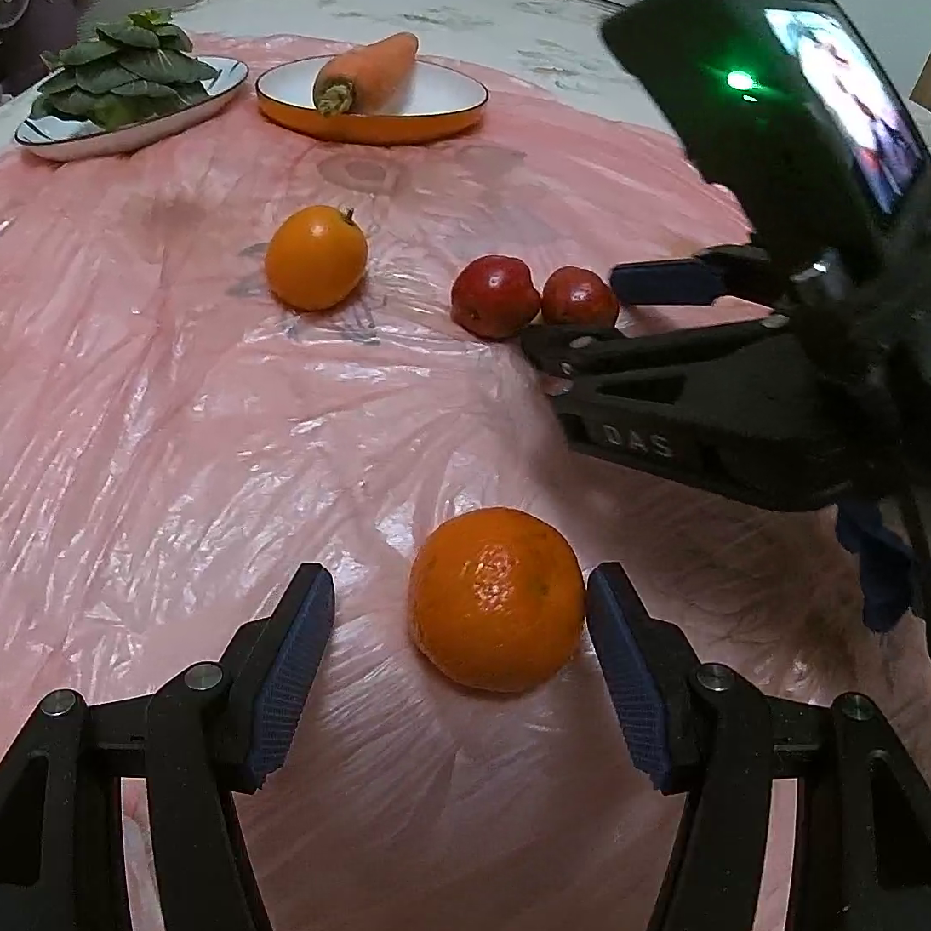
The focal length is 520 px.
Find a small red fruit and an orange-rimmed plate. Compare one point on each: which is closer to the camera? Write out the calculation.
Small red fruit: pixel (497, 300), depth ≈ 19.0 cm
Orange-rimmed plate: pixel (436, 116), depth ≈ 28.7 cm
Comparison: 19.0 < 28.7
Closer to the camera: small red fruit
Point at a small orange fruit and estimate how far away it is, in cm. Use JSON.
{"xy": [497, 588], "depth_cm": 11.0}
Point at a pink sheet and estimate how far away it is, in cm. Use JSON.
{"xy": [147, 438], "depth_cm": 14.4}
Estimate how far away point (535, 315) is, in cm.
19.9
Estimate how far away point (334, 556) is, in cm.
13.8
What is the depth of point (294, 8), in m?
0.530
